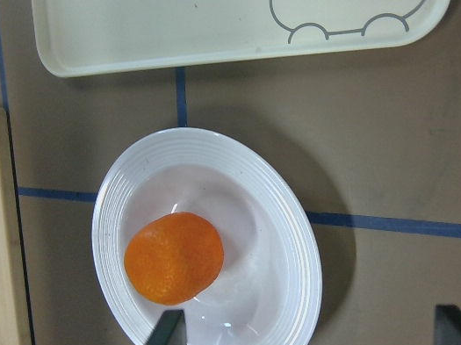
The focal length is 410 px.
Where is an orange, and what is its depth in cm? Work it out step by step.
Pixel: (173, 258)
Edges: (134, 285), (216, 230)
Apparent size = sqrt((216 - 134)^2 + (285 - 230)^2) = 99 px
Real size: about 7.6 cm
Depth = focal length * real size / apparent size = 410 * 7.6 / 99 = 31.5 cm
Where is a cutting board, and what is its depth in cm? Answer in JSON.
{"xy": [13, 339], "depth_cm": 49.3}
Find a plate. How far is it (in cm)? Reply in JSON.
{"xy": [251, 322], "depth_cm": 34.7}
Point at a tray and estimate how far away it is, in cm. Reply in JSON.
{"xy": [111, 14], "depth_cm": 36.9}
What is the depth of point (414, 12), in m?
0.27
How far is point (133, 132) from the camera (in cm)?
38.3
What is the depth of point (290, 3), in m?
0.30
